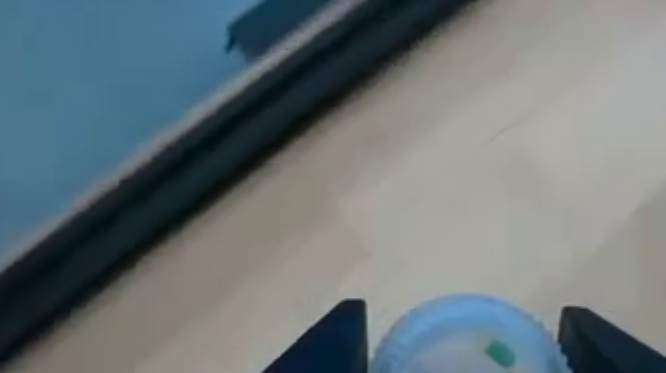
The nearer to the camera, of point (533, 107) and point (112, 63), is point (533, 107).
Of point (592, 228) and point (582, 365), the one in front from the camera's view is point (582, 365).
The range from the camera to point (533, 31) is 0.24 meters.
